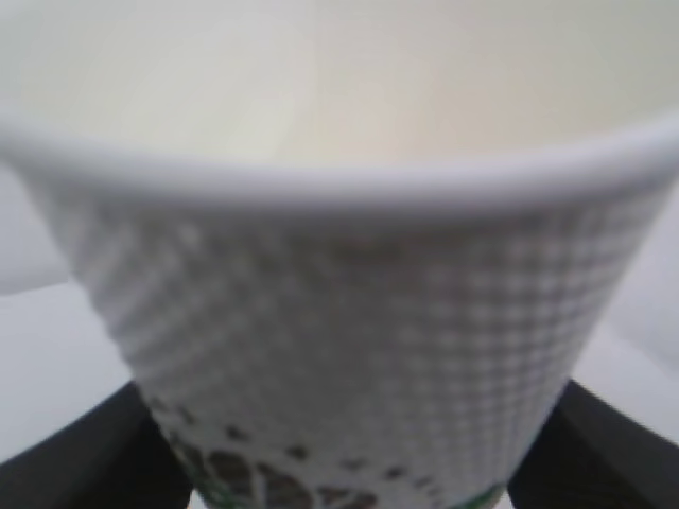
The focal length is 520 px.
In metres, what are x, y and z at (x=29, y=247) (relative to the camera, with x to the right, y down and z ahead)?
(-0.239, 0.008, 0.405)

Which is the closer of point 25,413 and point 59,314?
point 25,413

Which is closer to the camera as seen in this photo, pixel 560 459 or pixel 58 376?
pixel 560 459

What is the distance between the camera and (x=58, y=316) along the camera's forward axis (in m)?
0.38

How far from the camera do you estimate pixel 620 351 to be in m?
0.39

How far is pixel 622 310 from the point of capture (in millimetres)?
428

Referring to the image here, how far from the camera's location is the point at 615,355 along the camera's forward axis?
15.04 inches

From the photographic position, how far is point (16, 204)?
1.260 ft

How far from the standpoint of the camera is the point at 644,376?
36.4cm

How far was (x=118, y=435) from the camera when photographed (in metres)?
0.08

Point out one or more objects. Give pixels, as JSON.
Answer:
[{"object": "cup", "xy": [350, 309]}]

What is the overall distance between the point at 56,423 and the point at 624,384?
36.0 cm

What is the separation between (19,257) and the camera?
40.5 centimetres

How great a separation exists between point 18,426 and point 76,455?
282 millimetres

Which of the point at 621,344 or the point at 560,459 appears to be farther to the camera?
the point at 621,344

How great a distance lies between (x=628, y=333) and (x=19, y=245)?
46.9cm

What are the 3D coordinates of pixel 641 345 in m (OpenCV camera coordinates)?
(0.225, 0.080, 0.392)

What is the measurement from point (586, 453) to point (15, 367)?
36.0cm
